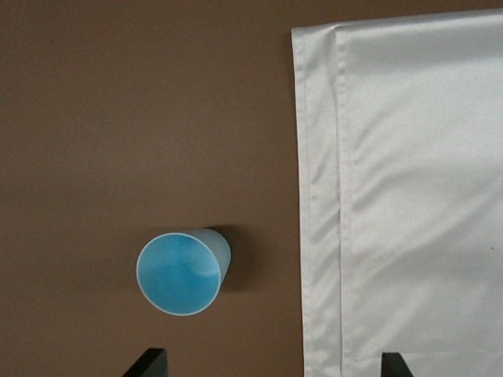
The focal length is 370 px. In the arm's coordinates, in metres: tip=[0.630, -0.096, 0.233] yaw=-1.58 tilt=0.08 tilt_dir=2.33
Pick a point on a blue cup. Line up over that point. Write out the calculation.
Blue cup: pixel (181, 273)
Going straight down, the gripper lands at: (301, 256)
Gap right in the image: about -0.128 m
Gap up in the image: about -0.014 m
Image right, in the arm's axes = (cos(yaw), sin(yaw)) = (cos(-1.58), sin(-1.58)) = (-0.009, -1.000)
Image up, in the arm's axes = (-sin(yaw), cos(yaw)) = (1.000, -0.009)
Move = gap right * image right + gap up * image up = -0.128 * (-0.009, -1.000) + (-0.014) * (1.000, -0.009) = (-0.013, 0.128) m
Target = tip + move = (0.630, -0.096) + (-0.013, 0.128) = (0.617, 0.032) m
Distance to move = sqrt((-0.013)^2 + 0.128^2) = 0.129 m
Already lined up (within 0.02 m)? 0.129 >= 0.02, so no
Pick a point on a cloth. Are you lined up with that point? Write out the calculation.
Cloth: pixel (446, 227)
Going straight down, the gripper lands at: (301, 256)
Gap right in the image: about 0.153 m
Gap up in the image: about 0.030 m
Image right, in the arm's axes = (cos(yaw), sin(yaw)) = (cos(-1.58), sin(-1.58)) = (-0.009, -1.000)
Image up, in the arm's axes = (-sin(yaw), cos(yaw)) = (1.000, -0.009)
Move = gap right * image right + gap up * image up = 0.153 * (-0.009, -1.000) + 0.030 * (1.000, -0.009) = (0.029, -0.153) m
Target = tip + move = (0.630, -0.096) + (0.029, -0.153) = (0.659, -0.249) m
Distance to move = sqrt(0.029^2 + (-0.153)^2) = 0.156 m
Lined up (within 0.02 m)? 0.156 >= 0.02, so no
